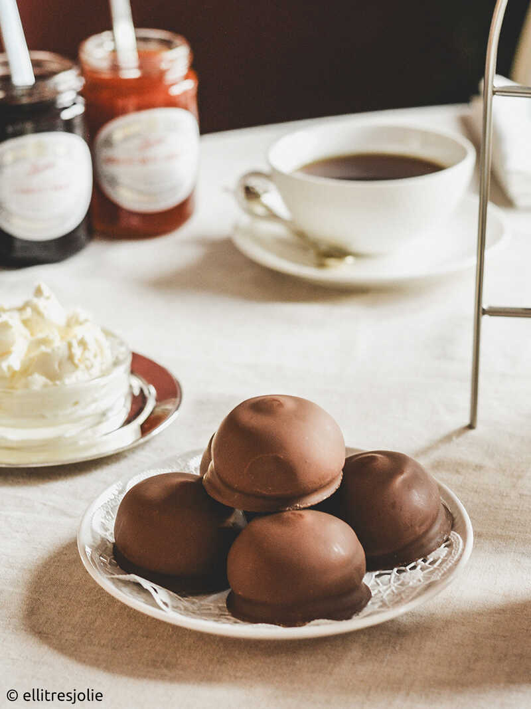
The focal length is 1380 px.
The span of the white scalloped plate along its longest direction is 142 mm.
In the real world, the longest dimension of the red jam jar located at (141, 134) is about 119 mm.
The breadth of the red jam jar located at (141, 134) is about 62 mm.
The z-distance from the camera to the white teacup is 739 mm.
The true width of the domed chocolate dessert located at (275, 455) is 56 mm.
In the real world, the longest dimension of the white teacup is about 127 mm.
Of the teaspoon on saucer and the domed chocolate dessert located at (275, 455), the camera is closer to the domed chocolate dessert.
